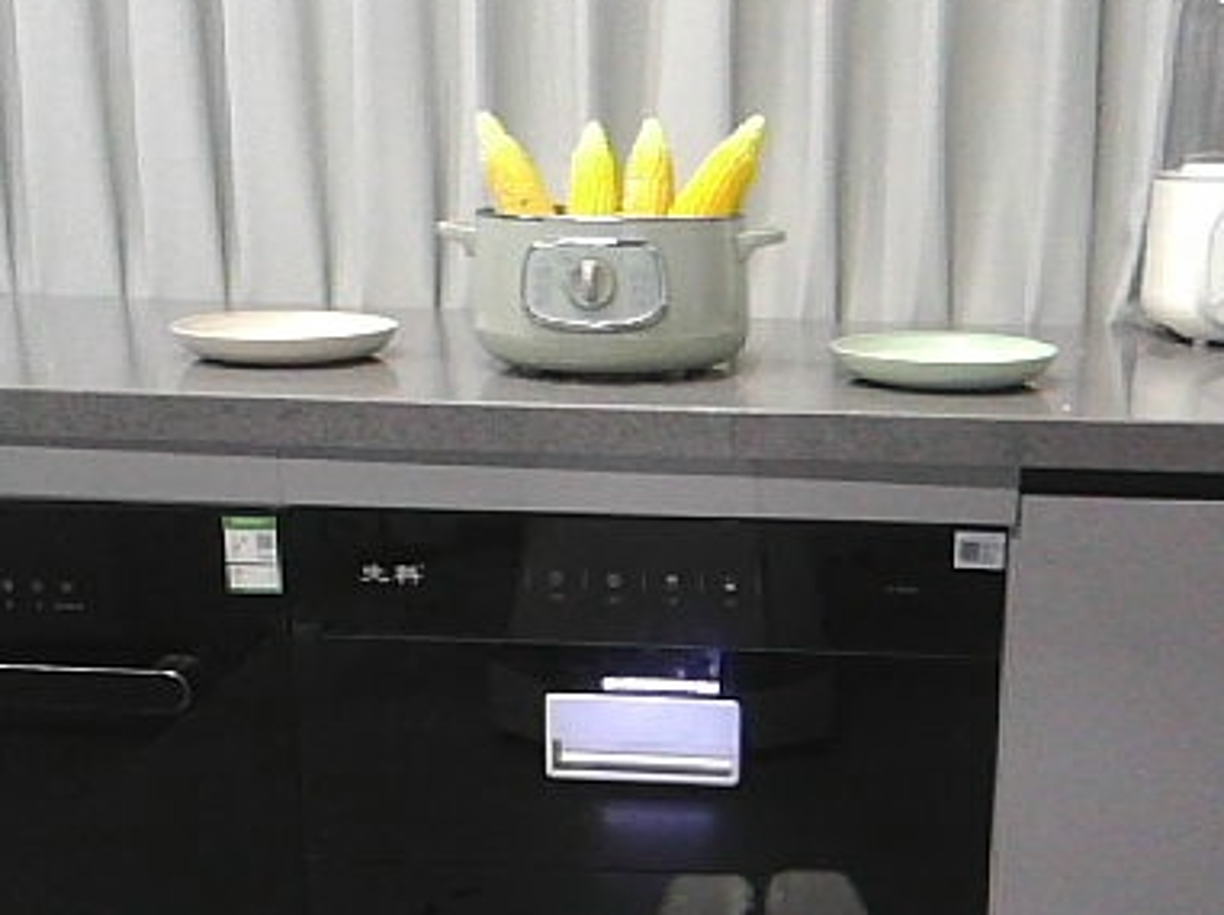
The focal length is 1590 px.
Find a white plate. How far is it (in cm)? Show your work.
Location: (261, 338)
Edges: (178, 337), (390, 337)
Size in pixels = 390 - 178 = 212 px
Physical size ≈ 17.8 cm
Distance = focal length * physical size / size in pixels = 1590 * 17.8 / 212 = 133.5 cm
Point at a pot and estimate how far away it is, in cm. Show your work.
Location: (576, 293)
Edges: (606, 375), (612, 221)
Size in pixels = sqrt((612 - 606)^2 + (375 - 221)^2) = 154 px
Physical size ≈ 12.5 cm
Distance = focal length * physical size / size in pixels = 1590 * 12.5 / 154 = 129.1 cm
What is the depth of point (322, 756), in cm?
134.1
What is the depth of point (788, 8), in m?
1.752
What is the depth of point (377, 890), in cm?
137.6
